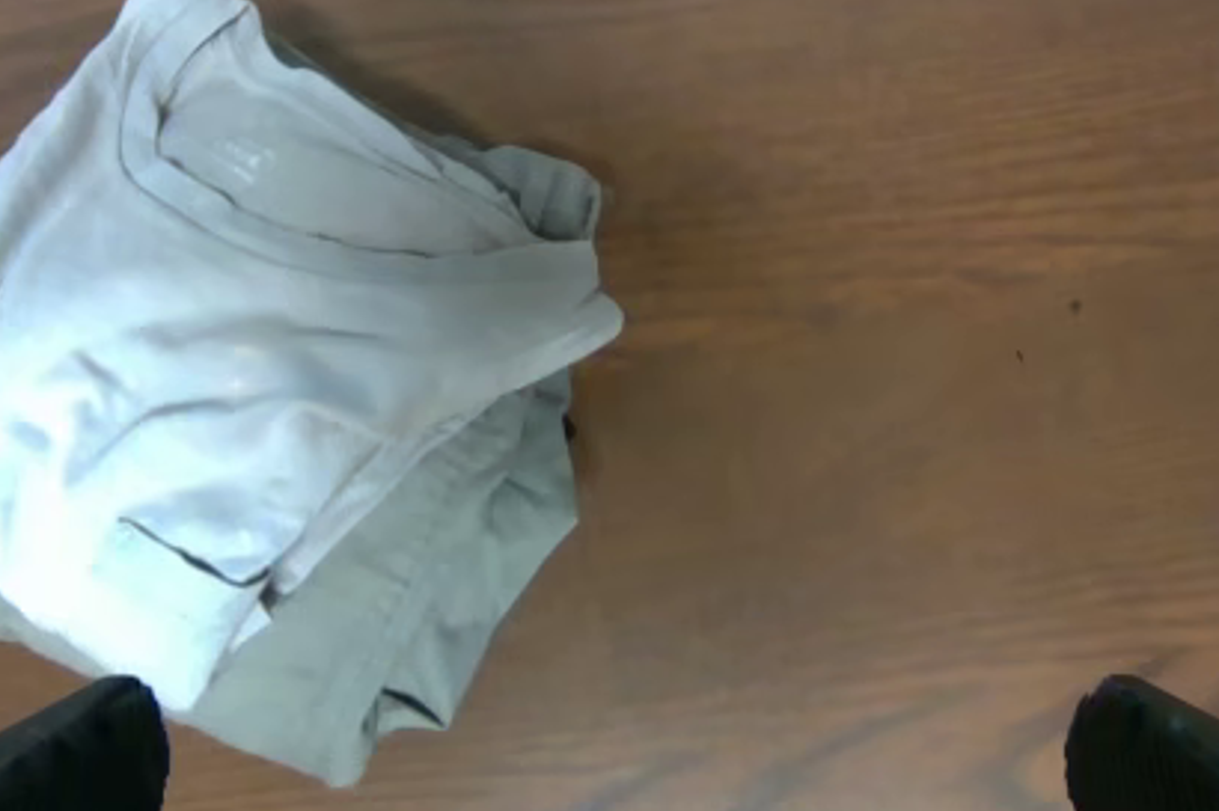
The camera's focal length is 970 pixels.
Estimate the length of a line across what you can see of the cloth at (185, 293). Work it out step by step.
Real span ≈ 18.6 cm
Edge pixels: (27, 132), (386, 496)
Span in pixels = √((386 − 27)² + (496 − 132)²) = 511 px
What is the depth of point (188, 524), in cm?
29.7
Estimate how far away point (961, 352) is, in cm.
46.8
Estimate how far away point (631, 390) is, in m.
0.472
